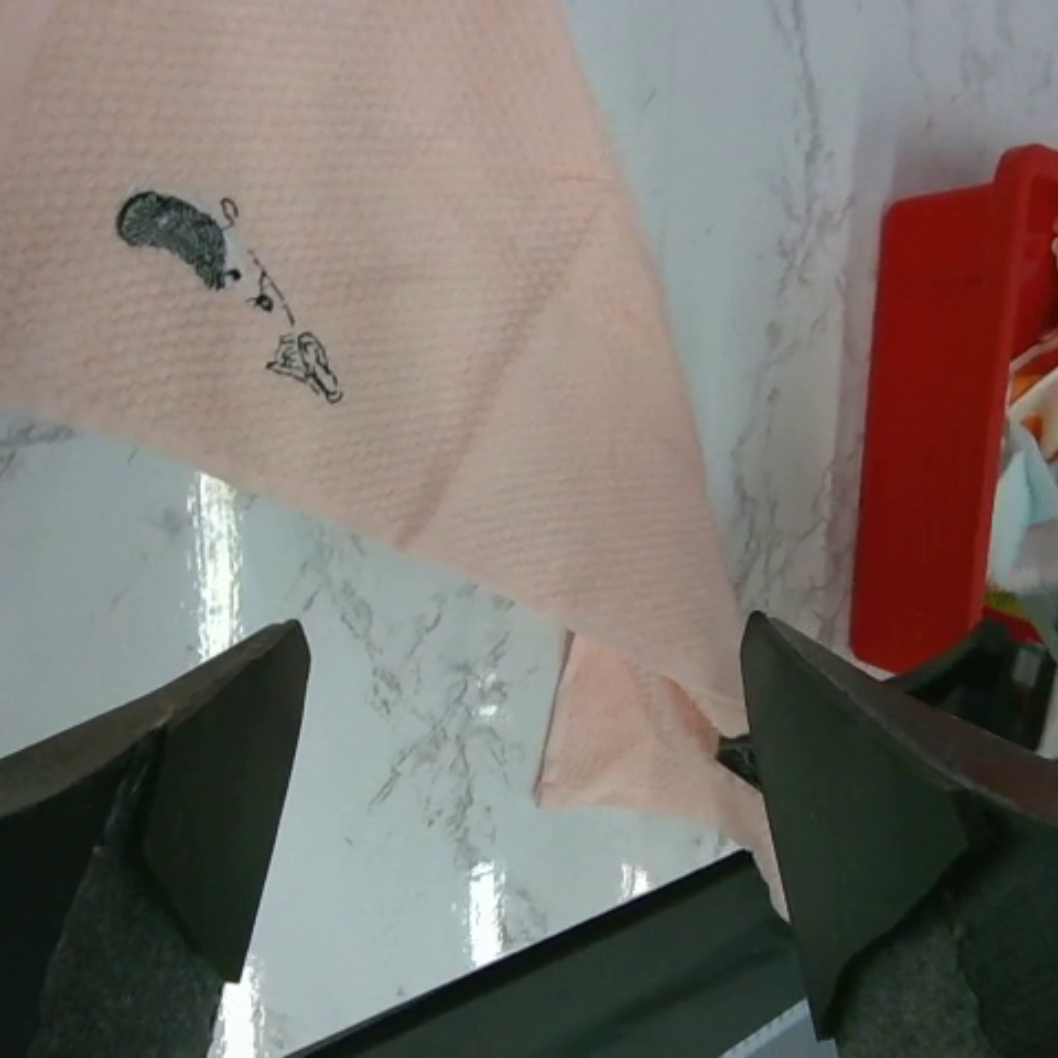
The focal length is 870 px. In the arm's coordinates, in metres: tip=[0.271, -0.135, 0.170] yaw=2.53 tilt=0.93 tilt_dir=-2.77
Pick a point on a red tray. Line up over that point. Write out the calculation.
Red tray: at (933, 441)
Where the gripper would land: (222, 532)
Error right in the picture ≈ 0.353 m
Error up in the picture ≈ 0.021 m
Picture right, in the arm's axes = (cos(yaw), sin(yaw)) = (cos(2.53), sin(2.53)) = (-0.819, 0.574)
Picture up, in the arm's axes = (-sin(yaw), cos(yaw)) = (-0.574, -0.819)
Move = error right * picture right + error up * picture up = 0.353 * (-0.819, 0.574) + 0.021 * (-0.574, -0.819) = (-0.301, 0.185) m
Goal = tip + move = (0.271, -0.135) + (-0.301, 0.185) = (-0.030, 0.050) m
Length of the move = sqrt((-0.301)^2 + 0.185^2) = 0.353 m
Lined up before the move (within 0.02 m)? 0.353 >= 0.02, so no
